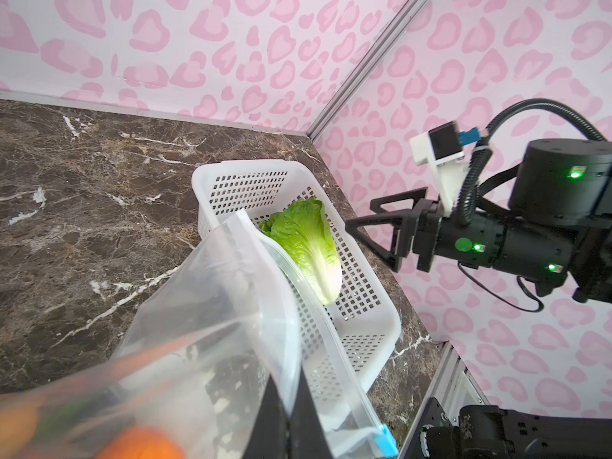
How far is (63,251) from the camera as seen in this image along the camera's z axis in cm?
28.5

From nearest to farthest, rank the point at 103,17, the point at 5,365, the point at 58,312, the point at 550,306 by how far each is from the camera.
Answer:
the point at 5,365 → the point at 58,312 → the point at 103,17 → the point at 550,306

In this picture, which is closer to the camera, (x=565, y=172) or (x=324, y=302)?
(x=565, y=172)

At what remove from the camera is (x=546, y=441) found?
37.4cm

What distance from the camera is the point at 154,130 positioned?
46.0 cm

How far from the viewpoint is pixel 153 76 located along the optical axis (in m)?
0.453

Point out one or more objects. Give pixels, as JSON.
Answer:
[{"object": "zipper", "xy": [345, 377]}]

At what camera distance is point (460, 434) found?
0.438 metres

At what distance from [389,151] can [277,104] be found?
0.346 meters

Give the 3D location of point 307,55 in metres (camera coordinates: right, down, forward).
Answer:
(0.000, -0.391, 0.619)

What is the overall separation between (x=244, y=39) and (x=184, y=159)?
0.826 ft

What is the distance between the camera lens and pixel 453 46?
64.5cm

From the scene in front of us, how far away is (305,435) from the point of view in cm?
6.2

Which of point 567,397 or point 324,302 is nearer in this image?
point 324,302

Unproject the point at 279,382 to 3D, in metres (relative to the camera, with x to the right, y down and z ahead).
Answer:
(-0.009, 0.044, 0.079)

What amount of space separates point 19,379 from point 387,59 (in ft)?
2.998

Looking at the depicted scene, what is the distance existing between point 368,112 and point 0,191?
806 millimetres

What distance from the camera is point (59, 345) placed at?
0.247m
